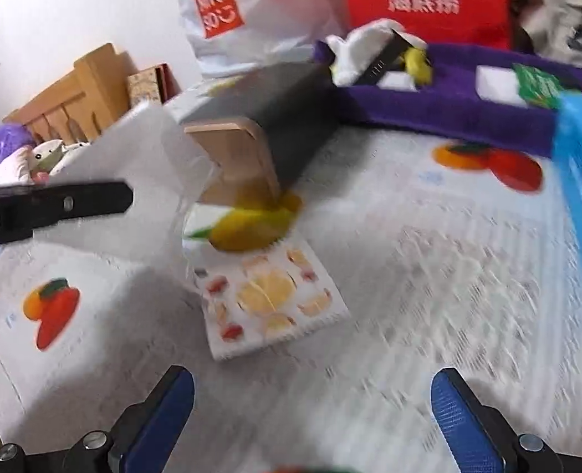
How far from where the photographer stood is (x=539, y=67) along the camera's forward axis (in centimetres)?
29.5

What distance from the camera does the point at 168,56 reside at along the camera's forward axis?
0.769 metres

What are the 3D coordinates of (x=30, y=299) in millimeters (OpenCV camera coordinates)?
(-223, 44, 224)

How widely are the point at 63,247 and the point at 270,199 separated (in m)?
0.205

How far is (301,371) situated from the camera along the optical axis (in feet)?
0.444

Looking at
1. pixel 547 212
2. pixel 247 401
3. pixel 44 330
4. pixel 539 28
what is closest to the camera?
pixel 247 401

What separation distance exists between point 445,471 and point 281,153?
0.189 meters

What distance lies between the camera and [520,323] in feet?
0.406

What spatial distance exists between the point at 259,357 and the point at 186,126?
5.94 inches

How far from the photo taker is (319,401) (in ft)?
0.406

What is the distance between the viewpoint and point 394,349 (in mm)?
132

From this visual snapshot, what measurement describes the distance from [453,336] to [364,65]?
0.284 m

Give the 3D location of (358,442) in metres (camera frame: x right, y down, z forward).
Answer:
(0.024, 0.075, 0.108)

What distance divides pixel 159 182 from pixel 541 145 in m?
0.263

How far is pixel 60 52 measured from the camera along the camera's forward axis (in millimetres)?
925

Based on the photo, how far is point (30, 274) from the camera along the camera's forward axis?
0.824ft

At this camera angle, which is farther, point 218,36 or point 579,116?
point 218,36

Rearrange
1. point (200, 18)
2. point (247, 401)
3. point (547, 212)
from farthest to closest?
1. point (200, 18)
2. point (547, 212)
3. point (247, 401)

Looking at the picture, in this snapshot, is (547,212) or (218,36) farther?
(218,36)

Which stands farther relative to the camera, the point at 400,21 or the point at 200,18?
the point at 200,18

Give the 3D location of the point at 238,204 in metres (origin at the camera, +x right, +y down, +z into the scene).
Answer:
(-0.036, -0.022, 0.231)

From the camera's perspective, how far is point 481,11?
313 millimetres

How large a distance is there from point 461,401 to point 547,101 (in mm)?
247
